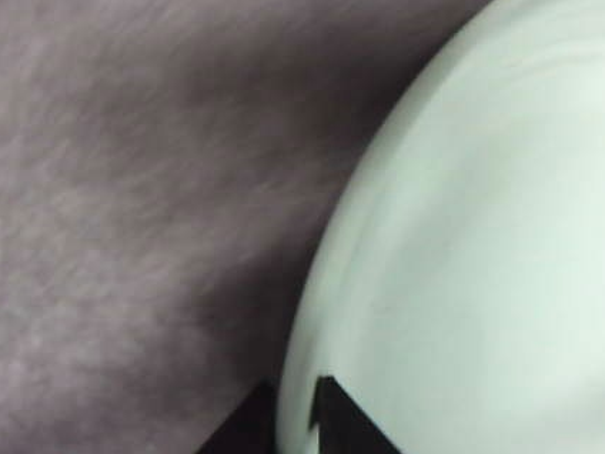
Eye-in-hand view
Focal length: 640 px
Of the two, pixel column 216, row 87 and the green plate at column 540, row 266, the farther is the green plate at column 540, row 266.
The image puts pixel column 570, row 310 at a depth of 17.1 cm.
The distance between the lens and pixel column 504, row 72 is 13.7 cm.
